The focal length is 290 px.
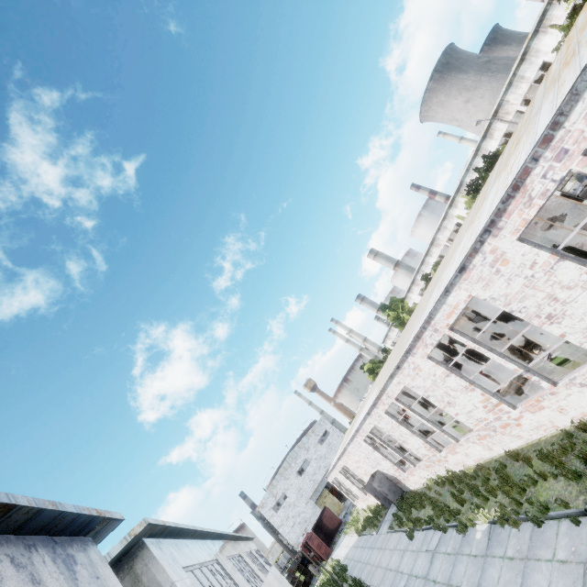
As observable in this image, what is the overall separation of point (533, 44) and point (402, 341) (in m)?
32.4

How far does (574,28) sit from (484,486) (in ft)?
48.8

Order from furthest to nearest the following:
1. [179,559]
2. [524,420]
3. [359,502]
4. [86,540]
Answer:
[359,502]
[524,420]
[179,559]
[86,540]

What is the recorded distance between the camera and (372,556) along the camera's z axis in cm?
1973

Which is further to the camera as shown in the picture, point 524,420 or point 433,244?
point 433,244

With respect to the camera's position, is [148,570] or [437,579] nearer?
[148,570]

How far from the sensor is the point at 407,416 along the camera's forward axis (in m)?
36.6

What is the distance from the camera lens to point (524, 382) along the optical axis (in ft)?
43.6

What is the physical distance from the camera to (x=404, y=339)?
49.1ft

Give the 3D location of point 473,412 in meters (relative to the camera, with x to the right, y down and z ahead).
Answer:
(6.98, 4.60, 11.36)

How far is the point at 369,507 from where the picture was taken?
2869cm

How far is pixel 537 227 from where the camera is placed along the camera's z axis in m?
8.92

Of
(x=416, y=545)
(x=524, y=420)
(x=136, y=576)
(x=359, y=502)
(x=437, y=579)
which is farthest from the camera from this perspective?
(x=359, y=502)

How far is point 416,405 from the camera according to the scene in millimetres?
31984

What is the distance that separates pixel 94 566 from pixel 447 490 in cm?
1560

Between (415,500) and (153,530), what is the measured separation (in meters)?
14.8

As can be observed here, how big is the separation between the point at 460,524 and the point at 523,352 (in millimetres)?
9099

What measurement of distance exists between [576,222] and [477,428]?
8237 mm

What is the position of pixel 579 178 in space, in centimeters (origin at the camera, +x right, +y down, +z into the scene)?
(1916, -772, 1969)

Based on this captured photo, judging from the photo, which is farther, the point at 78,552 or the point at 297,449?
the point at 297,449

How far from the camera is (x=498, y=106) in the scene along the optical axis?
102 feet

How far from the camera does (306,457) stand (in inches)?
2089

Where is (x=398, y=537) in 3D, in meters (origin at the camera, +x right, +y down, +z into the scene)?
(6.18, 14.33, 17.27)
